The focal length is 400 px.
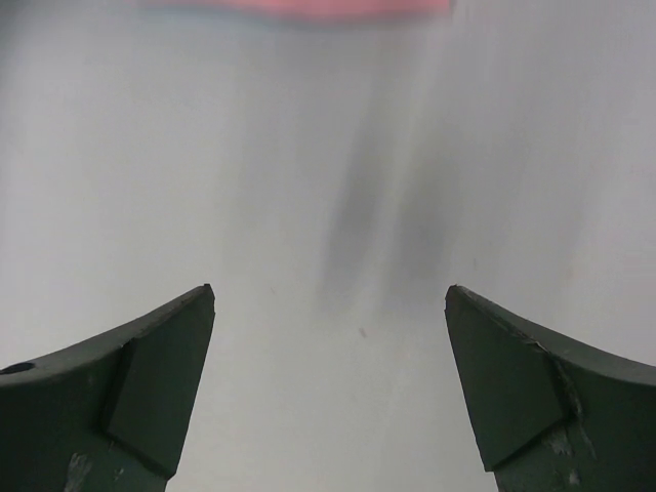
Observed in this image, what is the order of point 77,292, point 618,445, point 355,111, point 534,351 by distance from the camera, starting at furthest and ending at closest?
point 77,292 → point 355,111 → point 534,351 → point 618,445

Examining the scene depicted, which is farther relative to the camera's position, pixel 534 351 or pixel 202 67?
pixel 202 67

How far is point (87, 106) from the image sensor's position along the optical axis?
0.324 m

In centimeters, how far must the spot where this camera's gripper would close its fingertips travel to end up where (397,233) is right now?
12.8

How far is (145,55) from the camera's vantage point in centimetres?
31.0

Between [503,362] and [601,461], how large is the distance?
3.4 centimetres

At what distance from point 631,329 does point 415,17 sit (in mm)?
236

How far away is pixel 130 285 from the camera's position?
317 mm

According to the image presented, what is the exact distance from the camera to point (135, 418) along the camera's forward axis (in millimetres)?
90

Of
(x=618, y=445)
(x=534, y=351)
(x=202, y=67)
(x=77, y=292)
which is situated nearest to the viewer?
(x=618, y=445)

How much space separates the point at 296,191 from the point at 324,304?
0.269 ft

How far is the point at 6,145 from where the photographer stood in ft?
1.131

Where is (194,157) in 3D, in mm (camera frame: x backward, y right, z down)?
(-302, -105, -69)

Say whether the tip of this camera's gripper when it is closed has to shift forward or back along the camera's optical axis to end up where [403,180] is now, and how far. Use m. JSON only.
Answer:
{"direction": "forward", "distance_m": 0.116}

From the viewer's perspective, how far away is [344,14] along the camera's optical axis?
0.894 ft

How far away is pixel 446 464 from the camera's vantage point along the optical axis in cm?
26.1

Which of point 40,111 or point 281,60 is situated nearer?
point 281,60

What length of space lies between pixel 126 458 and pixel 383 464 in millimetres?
224

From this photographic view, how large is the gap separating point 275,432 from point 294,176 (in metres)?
0.184

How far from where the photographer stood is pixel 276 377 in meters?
0.288

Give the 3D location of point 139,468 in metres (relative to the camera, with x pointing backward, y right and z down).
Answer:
(-0.092, -0.045, 0.051)

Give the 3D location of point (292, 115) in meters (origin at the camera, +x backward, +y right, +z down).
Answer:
(-0.283, -0.028, -0.094)

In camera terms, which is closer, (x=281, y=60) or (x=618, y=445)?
(x=618, y=445)

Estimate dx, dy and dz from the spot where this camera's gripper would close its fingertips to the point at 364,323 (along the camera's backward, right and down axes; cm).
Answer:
(-12.3, 2.3, 3.4)

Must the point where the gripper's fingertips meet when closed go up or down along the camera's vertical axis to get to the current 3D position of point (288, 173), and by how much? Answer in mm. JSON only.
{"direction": "up", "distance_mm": 70}

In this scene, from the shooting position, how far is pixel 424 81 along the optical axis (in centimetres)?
26.1

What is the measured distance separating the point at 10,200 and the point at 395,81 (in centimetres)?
33.8
